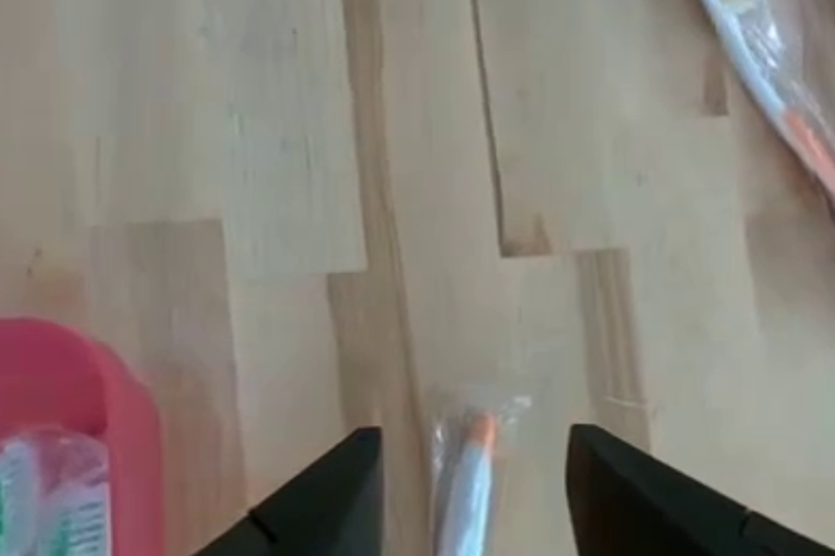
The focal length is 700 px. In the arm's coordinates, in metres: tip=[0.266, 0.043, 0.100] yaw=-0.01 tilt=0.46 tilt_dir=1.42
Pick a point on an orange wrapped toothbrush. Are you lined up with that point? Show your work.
Orange wrapped toothbrush: pixel (459, 525)
Going straight down, the gripper lands at: (433, 436)
Offset right in the image: about 0.007 m
Offset up in the image: about -0.027 m
Image right, in the arm's axes = (cos(yaw), sin(yaw)) = (cos(-0.01), sin(-0.01)) = (1.000, -0.010)
Image up, in the arm's axes = (-sin(yaw), cos(yaw)) = (0.010, 1.000)
Move = offset right * image right + offset up * image up = 0.007 * (1.000, -0.010) + (-0.027) * (0.010, 1.000) = (0.007, -0.027) m
Goal = tip + move = (0.266, 0.043) + (0.007, -0.027) = (0.273, 0.016) m
Distance to move = sqrt(0.007^2 + (-0.027)^2) = 0.028 m
Lined up (within 0.02 m)? 0.028 >= 0.02, so no
